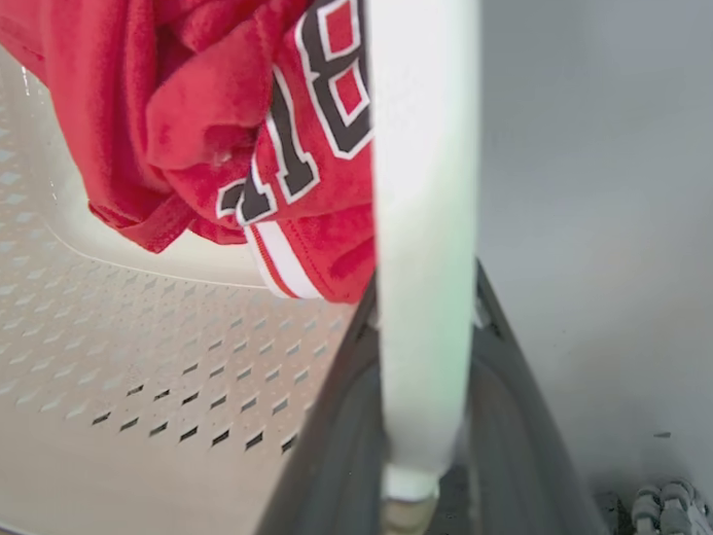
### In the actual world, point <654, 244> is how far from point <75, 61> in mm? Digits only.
386

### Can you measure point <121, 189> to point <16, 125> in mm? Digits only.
164

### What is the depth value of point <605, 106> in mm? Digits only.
353

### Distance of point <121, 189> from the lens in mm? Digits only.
194

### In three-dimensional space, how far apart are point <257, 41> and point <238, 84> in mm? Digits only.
15

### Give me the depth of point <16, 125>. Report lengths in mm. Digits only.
304

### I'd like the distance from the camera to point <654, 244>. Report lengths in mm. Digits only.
371

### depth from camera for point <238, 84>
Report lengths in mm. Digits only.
160

